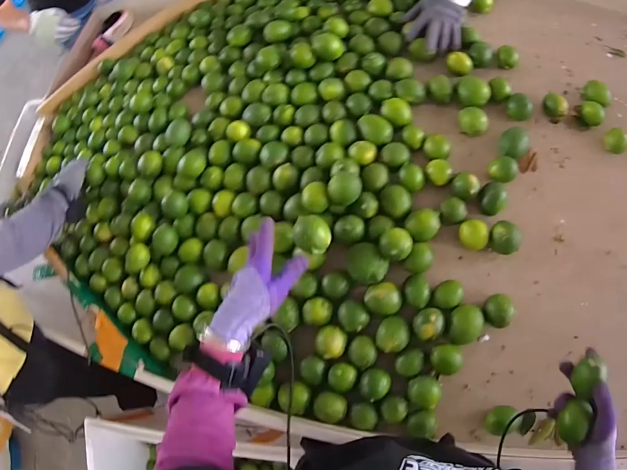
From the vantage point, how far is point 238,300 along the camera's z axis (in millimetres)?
431

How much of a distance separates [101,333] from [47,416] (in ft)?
4.466

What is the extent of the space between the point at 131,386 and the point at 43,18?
1253 mm

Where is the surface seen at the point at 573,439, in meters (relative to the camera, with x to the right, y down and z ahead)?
(0.332, 0.260, 0.372)

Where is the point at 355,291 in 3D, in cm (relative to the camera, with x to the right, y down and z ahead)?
(6.9, 9.3, 64.4)

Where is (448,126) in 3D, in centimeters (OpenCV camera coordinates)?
(26.3, -21.1, 72.0)

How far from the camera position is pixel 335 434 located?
520 millimetres

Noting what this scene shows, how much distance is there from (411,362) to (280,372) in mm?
212

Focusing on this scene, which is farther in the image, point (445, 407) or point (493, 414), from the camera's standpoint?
point (445, 407)

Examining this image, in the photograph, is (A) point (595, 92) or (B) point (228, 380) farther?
(A) point (595, 92)

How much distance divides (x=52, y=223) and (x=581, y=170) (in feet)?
3.413

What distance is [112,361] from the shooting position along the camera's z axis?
2.141ft

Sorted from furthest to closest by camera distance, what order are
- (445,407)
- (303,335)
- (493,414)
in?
(303,335) > (445,407) > (493,414)

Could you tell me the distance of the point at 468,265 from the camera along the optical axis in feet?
2.058

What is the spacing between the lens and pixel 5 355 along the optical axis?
22.62 inches

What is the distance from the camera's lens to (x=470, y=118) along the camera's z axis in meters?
0.652

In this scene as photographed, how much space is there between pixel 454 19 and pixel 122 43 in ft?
2.972

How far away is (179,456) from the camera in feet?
1.149

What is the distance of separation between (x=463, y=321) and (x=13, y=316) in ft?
2.952

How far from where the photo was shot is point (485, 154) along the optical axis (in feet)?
2.198

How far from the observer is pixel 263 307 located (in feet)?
1.427

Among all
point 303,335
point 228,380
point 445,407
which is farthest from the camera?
point 303,335
